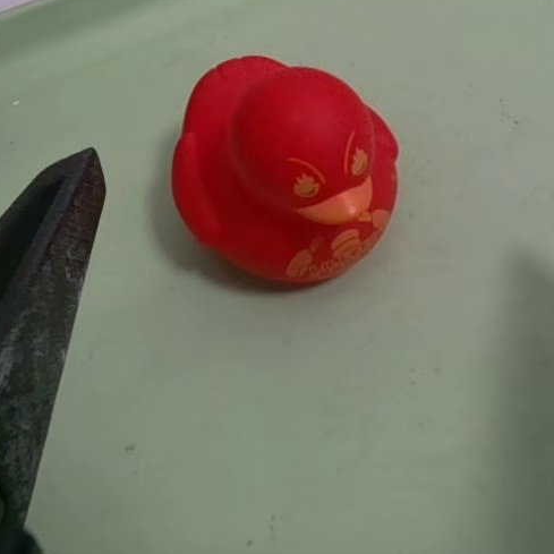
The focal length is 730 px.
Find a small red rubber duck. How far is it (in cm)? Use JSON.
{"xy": [286, 175], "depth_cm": 12.4}
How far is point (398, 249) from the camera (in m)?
0.155
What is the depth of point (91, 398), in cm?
13.8
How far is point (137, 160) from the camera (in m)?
0.172
